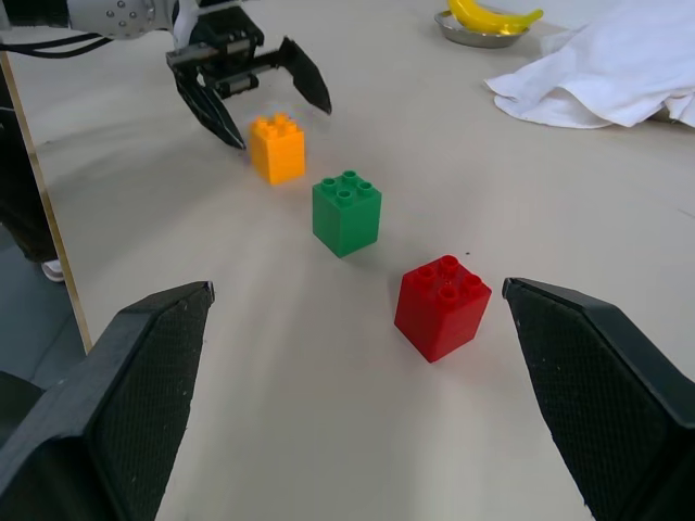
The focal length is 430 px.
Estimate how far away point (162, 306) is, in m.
0.078
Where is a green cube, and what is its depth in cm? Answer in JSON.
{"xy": [345, 201], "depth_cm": 25.4}
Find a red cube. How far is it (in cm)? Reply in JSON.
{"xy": [442, 301], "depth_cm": 19.7}
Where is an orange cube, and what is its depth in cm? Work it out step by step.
Pixel: (276, 138)
Opposite edges: (275, 115), (279, 182)
Size in the image = √((279 − 275)² + (182 − 115)²) = 67 px
Physical size ≈ 5.0 cm
Depth = focal length × physical size ÷ size in the image = 430 × 5.0 ÷ 67 = 32.1 cm
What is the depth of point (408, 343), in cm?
22.8
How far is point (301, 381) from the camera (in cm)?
20.9
